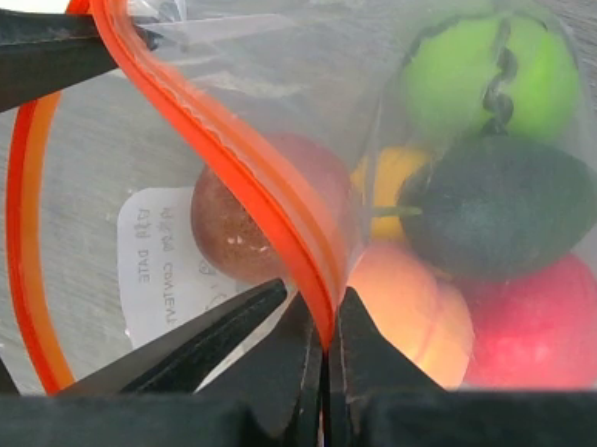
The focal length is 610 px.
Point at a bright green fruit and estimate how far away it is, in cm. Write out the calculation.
Pixel: (495, 71)
Edges: (401, 77), (577, 77)
Size in the image = 577 − 401 = 176 px
Real size ≈ 9.5 cm
Depth = focal length × real size ÷ size in the image = 610 × 9.5 ÷ 176 = 32.9 cm
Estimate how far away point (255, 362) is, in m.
0.094
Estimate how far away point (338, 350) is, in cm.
10.0
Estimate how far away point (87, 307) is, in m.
0.380
